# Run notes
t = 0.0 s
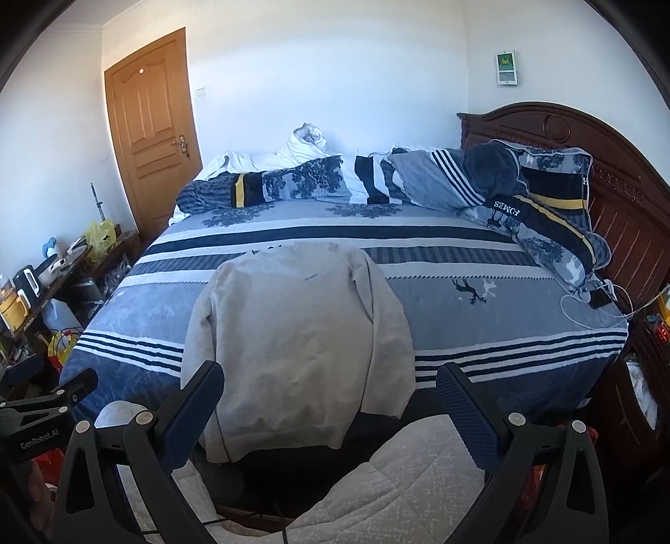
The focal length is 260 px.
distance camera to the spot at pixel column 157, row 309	0.629 metres
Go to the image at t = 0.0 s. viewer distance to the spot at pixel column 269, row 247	0.780 metres
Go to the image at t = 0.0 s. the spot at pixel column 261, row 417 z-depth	0.401 metres
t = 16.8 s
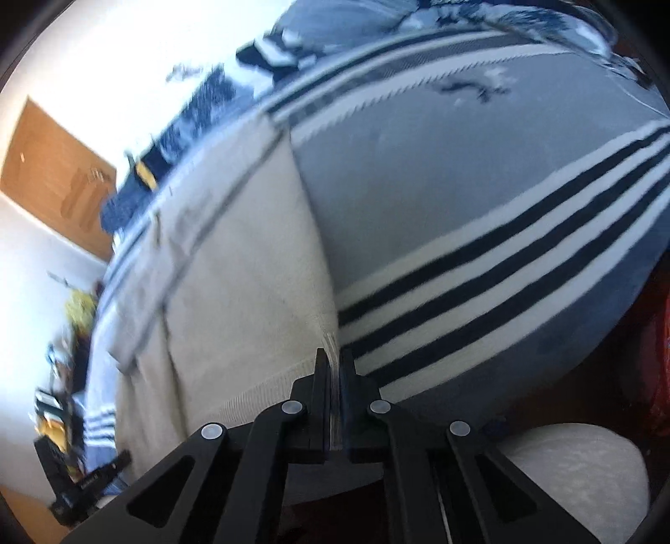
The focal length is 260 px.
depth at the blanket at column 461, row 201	0.169 metres
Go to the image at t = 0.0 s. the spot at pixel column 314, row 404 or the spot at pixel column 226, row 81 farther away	the spot at pixel column 226, row 81
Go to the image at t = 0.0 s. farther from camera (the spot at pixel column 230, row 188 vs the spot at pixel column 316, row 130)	the spot at pixel column 316, row 130
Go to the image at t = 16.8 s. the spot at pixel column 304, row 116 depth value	0.358 metres
